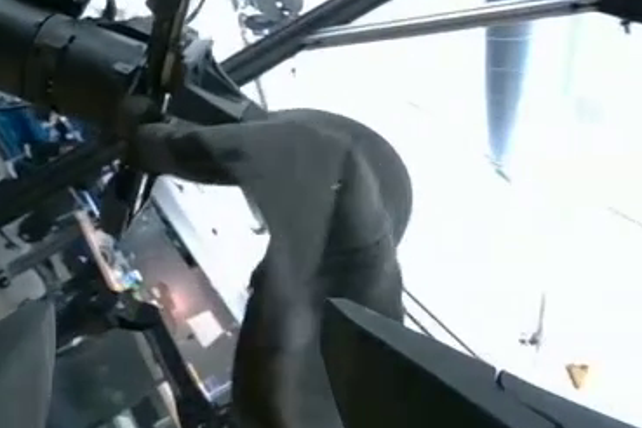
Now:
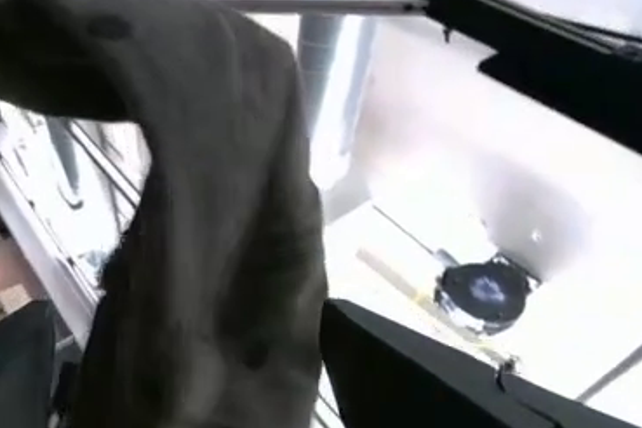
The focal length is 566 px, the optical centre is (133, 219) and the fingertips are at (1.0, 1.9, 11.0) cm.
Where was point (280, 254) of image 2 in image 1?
[355, 261]
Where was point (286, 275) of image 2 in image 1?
[361, 274]
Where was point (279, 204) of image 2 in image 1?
[349, 231]
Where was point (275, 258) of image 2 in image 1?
[352, 263]
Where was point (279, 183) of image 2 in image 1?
[347, 219]
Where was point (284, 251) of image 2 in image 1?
[357, 258]
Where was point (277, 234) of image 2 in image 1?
[352, 248]
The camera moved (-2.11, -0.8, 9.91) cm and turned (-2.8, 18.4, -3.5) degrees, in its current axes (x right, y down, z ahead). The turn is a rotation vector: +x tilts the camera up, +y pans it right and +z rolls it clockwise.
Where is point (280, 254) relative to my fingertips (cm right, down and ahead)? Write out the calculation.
In image 1: (355, 261)
Lens distortion: small
With the camera's turn undone = (355, 261) rotated by (2.8, -18.4, 3.5) degrees = (161, 238)
Parallax in x = 161 - 280 = -119 px
Pixels from centre = 161 - 133 = 28 px
Depth = (focal length * move right - pixels from centre * move ahead) / parallax = (566 * (-2.11) - 28 * 9.91) / (-119) = (-1194.26 - 277.48) / (-119) = -1471.74 / (-119) = 12.4 cm
Right of the camera = (x - centre x) * depth / focal length = (280 - 133) * 12.4 / 566 = 3.2 cm
Down from the camera = (y - centre y) * depth / focal length = (254 - 219) * 12.4 / 566 = 0.8 cm
Offset = (right, down, depth) - fingertips = (3.2, 0.8, 12.4) - (1.0, 1.9, 11.0) = (2.2, -1.1, 1.4) cm
Would the fingertips close on that exact spot? no
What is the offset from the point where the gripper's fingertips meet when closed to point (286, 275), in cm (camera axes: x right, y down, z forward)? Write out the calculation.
In image 1: (361, 274)
Lens distortion: small
With the camera's turn undone = (361, 274) rotated by (2.8, -18.4, 3.5) degrees = (165, 251)
Parallax in x = 165 - 286 = -121 px
Pixels from centre = 165 - 133 = 32 px
Depth = (focal length * move right - pixels from centre * move ahead) / parallax = (566 * (-2.11) - 32 * 9.91) / (-121) = (-1194.26 - 317.12) / (-121) = -1511.38 / (-121) = 12.5 cm
Right of the camera = (x - centre x) * depth / focal length = (286 - 133) * 12.5 / 566 = 3.4 cm
Down from the camera = (y - centre y) * depth / focal length = (275 - 219) * 12.5 / 566 = 1.2 cm
Offset = (right, down, depth) - fingertips = (3.4, 1.2, 12.5) - (1.0, 1.9, 11.0) = (2.4, -0.7, 1.5) cm
Would the fingertips close on that exact spot? no
